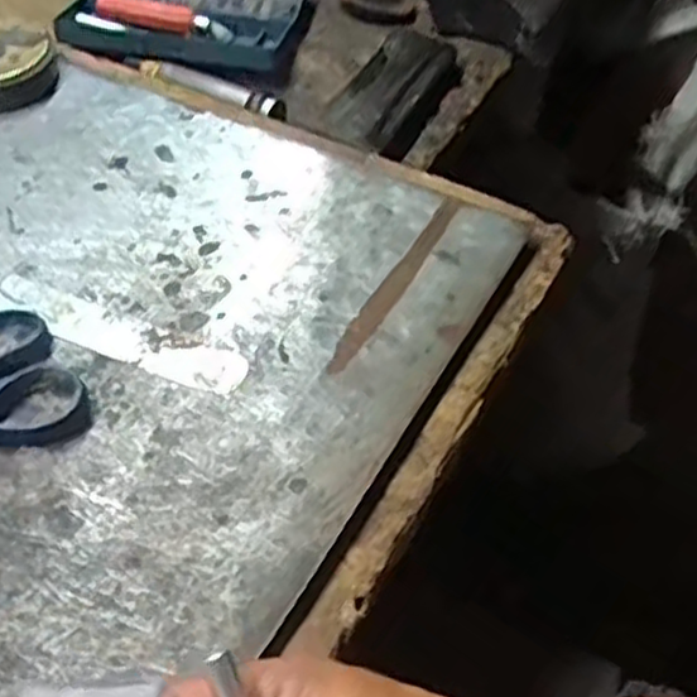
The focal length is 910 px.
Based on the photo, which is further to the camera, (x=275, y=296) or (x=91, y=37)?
(x=91, y=37)

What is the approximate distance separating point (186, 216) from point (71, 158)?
85 millimetres

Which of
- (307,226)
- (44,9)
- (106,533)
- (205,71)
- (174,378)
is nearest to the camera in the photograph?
(106,533)

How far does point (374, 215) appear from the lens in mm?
507

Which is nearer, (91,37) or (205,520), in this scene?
(205,520)

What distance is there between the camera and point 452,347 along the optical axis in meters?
0.443

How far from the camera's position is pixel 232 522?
38.5 cm

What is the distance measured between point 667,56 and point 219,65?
2.051 feet

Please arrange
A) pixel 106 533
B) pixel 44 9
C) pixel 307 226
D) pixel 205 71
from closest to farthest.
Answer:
pixel 106 533, pixel 307 226, pixel 205 71, pixel 44 9

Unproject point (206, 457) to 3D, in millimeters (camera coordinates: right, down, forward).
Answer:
(-63, 49, 406)

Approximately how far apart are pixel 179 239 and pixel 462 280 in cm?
15.4

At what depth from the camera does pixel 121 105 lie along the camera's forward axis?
1.867 feet

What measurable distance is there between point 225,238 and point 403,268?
0.098 meters

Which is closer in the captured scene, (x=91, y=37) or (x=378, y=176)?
(x=378, y=176)

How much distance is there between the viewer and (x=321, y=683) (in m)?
0.292

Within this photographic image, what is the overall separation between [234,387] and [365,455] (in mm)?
73

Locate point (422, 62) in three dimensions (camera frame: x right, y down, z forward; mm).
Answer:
(51, -197, 644)

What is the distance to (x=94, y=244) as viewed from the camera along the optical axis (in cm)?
49.0

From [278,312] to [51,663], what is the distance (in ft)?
0.651

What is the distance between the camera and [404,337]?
0.449 meters

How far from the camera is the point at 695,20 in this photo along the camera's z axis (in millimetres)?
985

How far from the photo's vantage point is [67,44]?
612 mm

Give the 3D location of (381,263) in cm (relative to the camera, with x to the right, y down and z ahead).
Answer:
(1.7, -4.4, 48.2)
